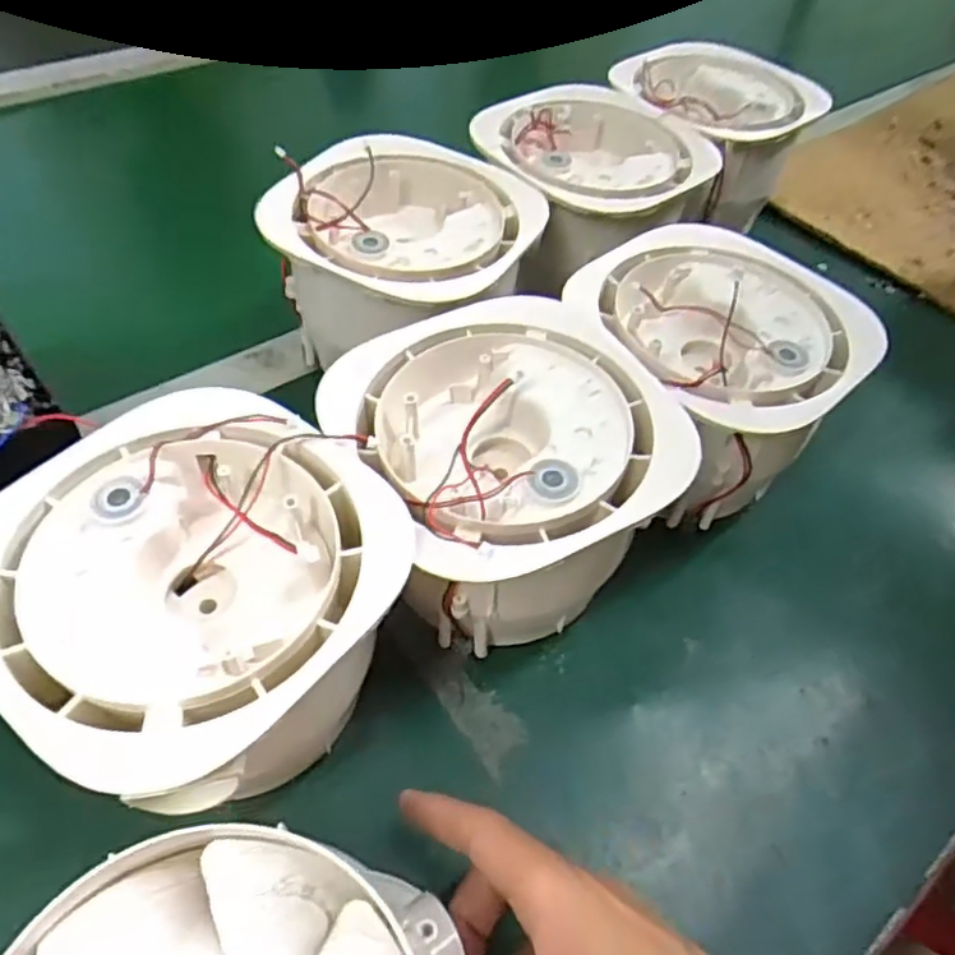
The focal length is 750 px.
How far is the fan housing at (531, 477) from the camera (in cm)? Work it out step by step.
Edge pixels: (409, 325), (562, 632)
Real size: about 16.0 cm
Size in pixels = sqrt((562 - 409)^2 + (632 - 325)^2) = 343 px
Depth = focal length * real size / size in pixels = 750 * 16.0 / 343 = 35.0 cm
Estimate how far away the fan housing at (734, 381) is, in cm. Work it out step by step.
Edge pixels: (634, 238), (756, 501)
Real size: about 16.0 cm
Size in pixels = sqrt((756 - 634)^2 + (501 - 238)^2) = 290 px
Depth = focal length * real size / size in pixels = 750 * 16.0 / 290 = 41.4 cm
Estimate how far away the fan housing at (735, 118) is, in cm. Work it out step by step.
Edge pixels: (612, 66), (778, 179)
Real size: about 15.3 cm
Size in pixels = sqrt((778 - 612)^2 + (179 - 66)^2) = 201 px
Depth = focal length * real size / size in pixels = 750 * 15.3 / 201 = 57.1 cm
